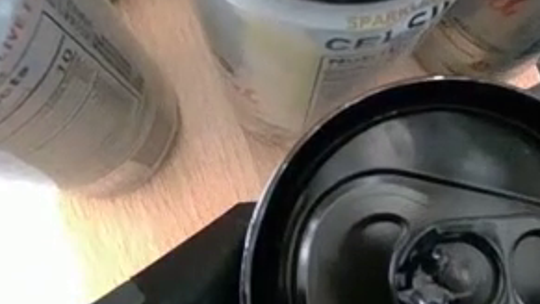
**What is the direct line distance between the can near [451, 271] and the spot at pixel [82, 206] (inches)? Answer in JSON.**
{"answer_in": 7.2}

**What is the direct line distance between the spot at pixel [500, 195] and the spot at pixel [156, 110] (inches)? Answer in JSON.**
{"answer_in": 5.3}

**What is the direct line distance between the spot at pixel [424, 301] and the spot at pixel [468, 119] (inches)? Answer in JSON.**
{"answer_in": 1.1}

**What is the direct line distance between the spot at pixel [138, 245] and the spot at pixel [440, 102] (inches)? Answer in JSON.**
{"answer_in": 6.7}

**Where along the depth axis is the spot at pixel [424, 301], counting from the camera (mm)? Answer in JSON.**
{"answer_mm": 75}

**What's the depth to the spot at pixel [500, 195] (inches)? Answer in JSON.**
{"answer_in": 3.2}

